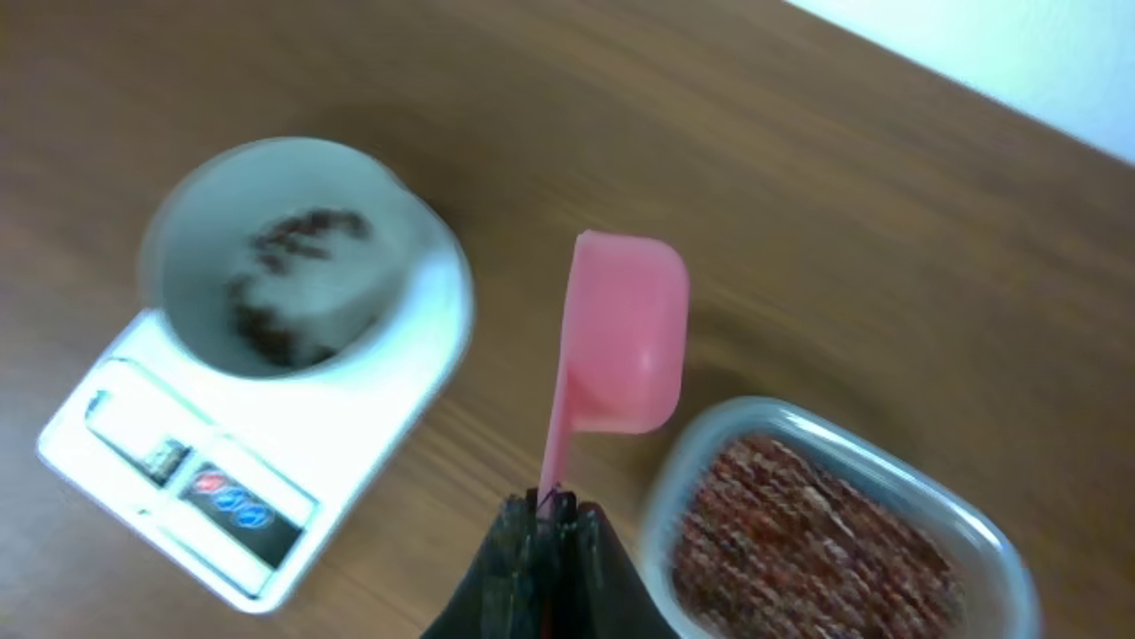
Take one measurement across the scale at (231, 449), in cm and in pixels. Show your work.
Physical span ≈ 22.2 cm
Edges: (132, 527), (391, 174)
Apparent span = √((391 − 132)² + (527 − 174)²) = 438 px
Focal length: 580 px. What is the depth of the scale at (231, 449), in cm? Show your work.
Distance from the camera = focal length × physical span ÷ apparent span = 580 × 22.2 ÷ 438 = 29.4 cm
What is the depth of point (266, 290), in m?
0.30
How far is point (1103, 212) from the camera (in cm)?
39.1
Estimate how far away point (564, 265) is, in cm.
35.9
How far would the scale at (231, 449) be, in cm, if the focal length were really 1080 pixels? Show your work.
Distance from the camera = focal length × physical span ÷ apparent span = 1080 × 22.2 ÷ 438 = 54.7 cm
